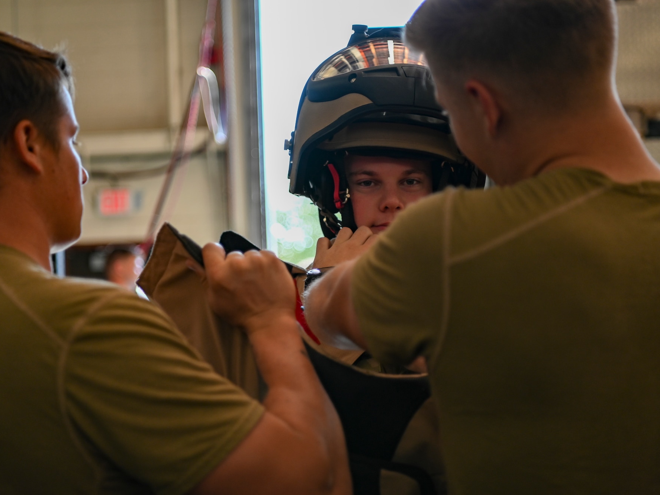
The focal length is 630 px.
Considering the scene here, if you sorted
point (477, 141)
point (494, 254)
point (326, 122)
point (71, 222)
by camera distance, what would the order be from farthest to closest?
point (326, 122) → point (71, 222) → point (477, 141) → point (494, 254)

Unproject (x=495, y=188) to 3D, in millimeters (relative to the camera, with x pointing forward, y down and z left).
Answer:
(884, -82, -228)

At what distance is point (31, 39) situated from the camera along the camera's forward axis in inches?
222

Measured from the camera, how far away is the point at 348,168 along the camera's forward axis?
1.99m

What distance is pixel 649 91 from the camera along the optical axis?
2470 mm

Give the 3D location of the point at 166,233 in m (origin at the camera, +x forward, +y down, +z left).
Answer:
(1.25, -0.03, 0.32)

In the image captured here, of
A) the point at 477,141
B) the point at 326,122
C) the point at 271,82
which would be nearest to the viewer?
the point at 477,141

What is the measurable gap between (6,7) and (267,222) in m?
3.12

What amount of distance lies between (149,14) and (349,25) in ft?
6.51

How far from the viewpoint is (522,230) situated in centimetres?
82

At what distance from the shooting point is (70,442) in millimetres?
885

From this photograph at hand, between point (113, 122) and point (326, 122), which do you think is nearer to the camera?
point (326, 122)

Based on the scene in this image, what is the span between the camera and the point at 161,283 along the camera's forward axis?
1.26 metres

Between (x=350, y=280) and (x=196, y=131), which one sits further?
(x=196, y=131)

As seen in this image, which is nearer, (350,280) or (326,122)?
(350,280)

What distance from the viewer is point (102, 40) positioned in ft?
18.8

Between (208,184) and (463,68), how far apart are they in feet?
16.2

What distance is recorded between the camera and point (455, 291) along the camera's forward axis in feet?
2.70

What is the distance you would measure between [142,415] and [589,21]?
82 centimetres

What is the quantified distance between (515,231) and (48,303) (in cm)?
65

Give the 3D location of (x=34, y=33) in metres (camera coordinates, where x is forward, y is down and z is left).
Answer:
(5.73, -1.95, 2.70)

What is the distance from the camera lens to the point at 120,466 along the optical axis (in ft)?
2.95

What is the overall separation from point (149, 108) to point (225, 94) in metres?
0.84
